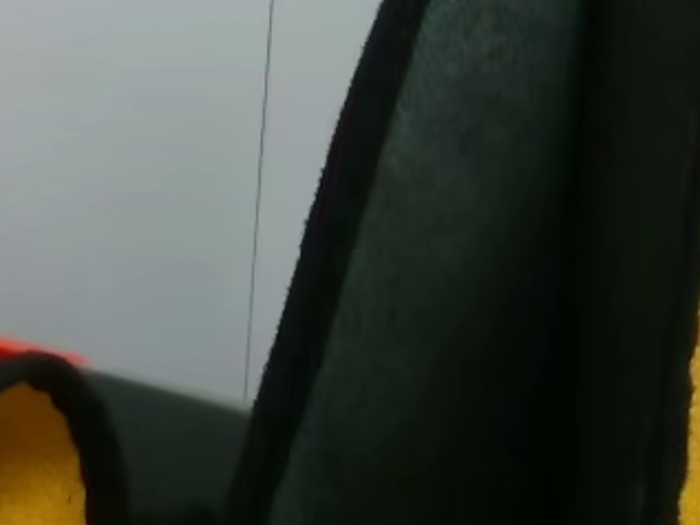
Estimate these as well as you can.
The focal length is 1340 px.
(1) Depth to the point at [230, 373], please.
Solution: 62.3 centimetres
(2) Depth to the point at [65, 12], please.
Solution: 52.1 centimetres
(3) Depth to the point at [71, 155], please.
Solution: 53.3 centimetres
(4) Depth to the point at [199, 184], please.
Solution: 59.3 centimetres
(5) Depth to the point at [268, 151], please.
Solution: 62.6 centimetres
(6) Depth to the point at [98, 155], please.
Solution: 54.4 centimetres
